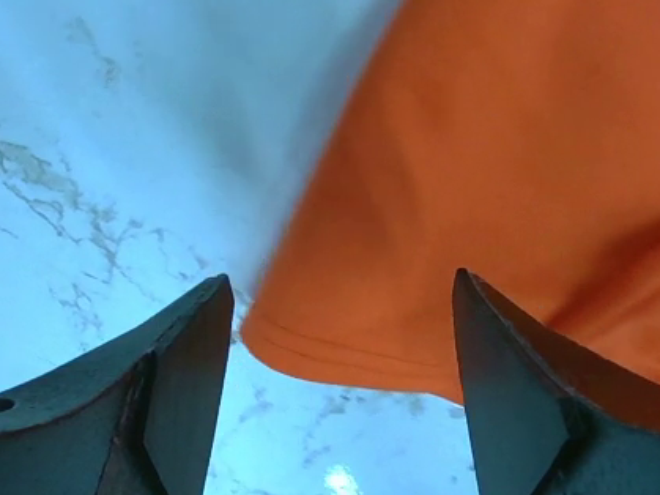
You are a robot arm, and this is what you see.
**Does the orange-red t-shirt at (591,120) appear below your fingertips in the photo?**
No.

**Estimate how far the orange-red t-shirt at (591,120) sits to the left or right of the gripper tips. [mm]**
Close to 66 millimetres right.

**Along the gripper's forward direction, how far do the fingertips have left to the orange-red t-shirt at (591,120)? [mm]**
Close to 41 millimetres.

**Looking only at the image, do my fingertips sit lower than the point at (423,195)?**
Yes.

